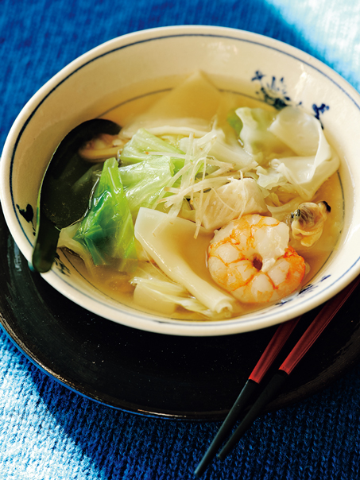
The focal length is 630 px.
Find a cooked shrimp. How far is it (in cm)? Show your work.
Pixel: (255, 260)
Edge pixels: (213, 238), (300, 284)
Apparent size = √((300 - 213)² + (284 - 238)²) = 98 px
Physical size ≈ 4.8 cm
Depth = focal length × physical size / apparent size = 630 × 4.8 / 98 = 30.9 cm
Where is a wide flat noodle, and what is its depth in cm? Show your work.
Pixel: (181, 255)
Edge pixels: (141, 208), (229, 311)
Apparent size = √((229 - 141)² + (311 - 208)²) = 135 px
Physical size ≈ 6.9 cm
Depth = focal length × physical size / apparent size = 630 × 6.9 / 135 = 32.2 cm
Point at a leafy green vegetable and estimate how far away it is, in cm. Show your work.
Pixel: (109, 222)
Edge pixels: (108, 159), (109, 264)
Apparent size = √((109 - 108)² + (264 - 159)²) = 105 px
Physical size ≈ 5.4 cm
Depth = focal length × physical size / apparent size = 630 × 5.4 / 105 = 32.4 cm
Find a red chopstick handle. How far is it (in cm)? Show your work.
Pixel: (272, 349)
Edge pixels: (253, 381), (298, 316)
Apparent size = √((298 - 253)² + (381 - 316)²) = 79 px
Physical size ≈ 3.6 cm
Depth = focal length × physical size / apparent size = 630 × 3.6 / 79 = 28.7 cm
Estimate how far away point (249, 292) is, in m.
0.31
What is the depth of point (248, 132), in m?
0.37
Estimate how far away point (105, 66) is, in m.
0.36
